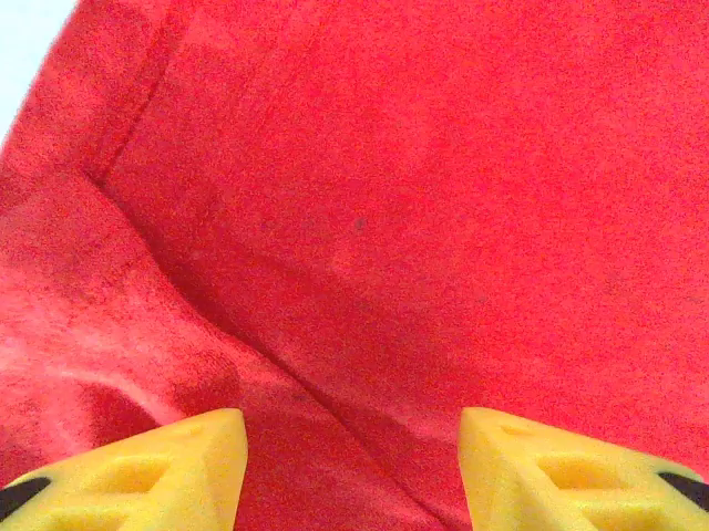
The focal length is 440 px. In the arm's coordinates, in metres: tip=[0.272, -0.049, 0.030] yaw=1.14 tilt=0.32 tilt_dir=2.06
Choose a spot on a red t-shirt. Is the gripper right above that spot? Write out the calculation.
Red t-shirt: pixel (443, 199)
Going straight down, the gripper lands at: (345, 413)
Error right in the picture: about 0.022 m
Error up in the picture: about 0.049 m
Picture right, in the arm's axes = (cos(yaw), sin(yaw)) = (cos(1.14), sin(1.14)) = (0.418, 0.909)
Picture up, in the arm's axes = (-sin(yaw), cos(yaw)) = (-0.909, 0.418)
Move = error right * picture right + error up * picture up = 0.022 * (0.418, 0.909) + 0.049 * (-0.909, 0.418) = (-0.035, 0.040) m
New position = tip + move = (0.272, -0.049) + (-0.035, 0.040) = (0.237, -0.009) m
Length of the move = sqrt((-0.035)^2 + 0.040^2) = 0.053 m
Lined up (within 0.02 m)? 0.053 >= 0.02, so no
